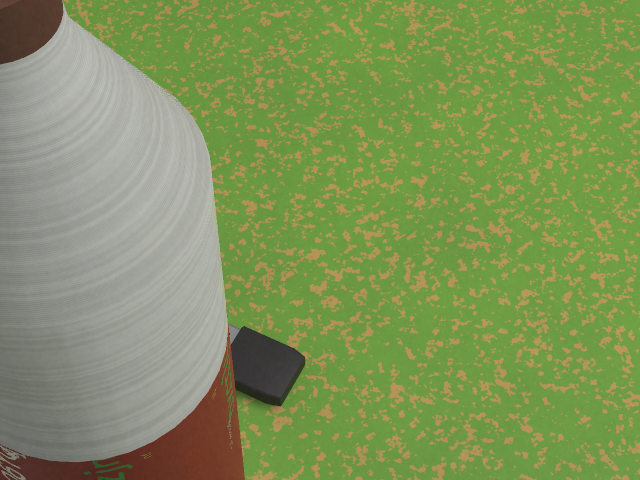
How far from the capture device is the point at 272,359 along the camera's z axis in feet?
1.853

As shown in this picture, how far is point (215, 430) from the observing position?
0.416 meters

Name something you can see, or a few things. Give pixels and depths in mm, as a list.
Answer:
- plug (263,365): 563 mm

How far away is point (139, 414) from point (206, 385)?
0.029 meters

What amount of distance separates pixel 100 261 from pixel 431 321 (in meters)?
0.295

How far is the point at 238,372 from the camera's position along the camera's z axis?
561 mm

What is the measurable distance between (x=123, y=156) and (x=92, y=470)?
4.67 inches

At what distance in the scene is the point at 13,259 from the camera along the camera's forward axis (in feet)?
1.006

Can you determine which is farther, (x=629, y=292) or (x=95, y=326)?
(x=629, y=292)

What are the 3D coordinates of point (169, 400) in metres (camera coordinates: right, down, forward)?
(-0.043, 0.046, 0.372)

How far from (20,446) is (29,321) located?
0.248 feet

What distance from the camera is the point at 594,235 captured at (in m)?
0.614

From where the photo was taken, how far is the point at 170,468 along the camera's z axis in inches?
15.91

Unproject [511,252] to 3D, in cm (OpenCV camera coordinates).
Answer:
(9.0, 0.6, 60.8)

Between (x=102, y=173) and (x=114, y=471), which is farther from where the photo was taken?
(x=114, y=471)

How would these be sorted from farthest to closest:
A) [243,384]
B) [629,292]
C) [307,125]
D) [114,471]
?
[307,125], [629,292], [243,384], [114,471]

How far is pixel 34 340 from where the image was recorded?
1.052ft

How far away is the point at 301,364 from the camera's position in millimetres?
566
